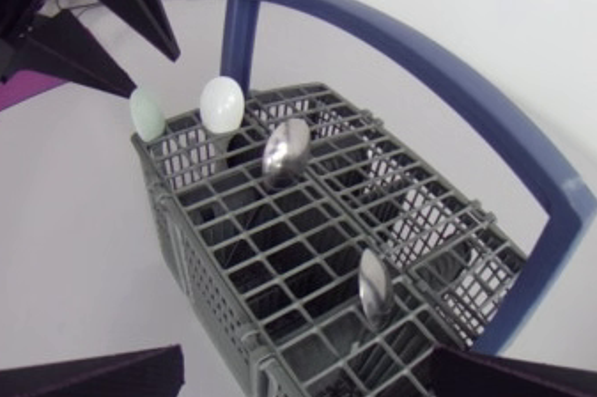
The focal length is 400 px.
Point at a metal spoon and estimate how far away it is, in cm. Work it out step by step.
Position in the image: (286, 156)
Edges: (286, 121), (286, 185)
Span in the image = 185 − 121 = 64 px
True span ≈ 3.2 cm
Depth = focal length × true span / span in the image = 400 × 3.2 / 64 = 20.0 cm
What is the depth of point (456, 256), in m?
0.192
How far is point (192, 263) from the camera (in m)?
0.214
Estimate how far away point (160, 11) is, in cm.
16.7
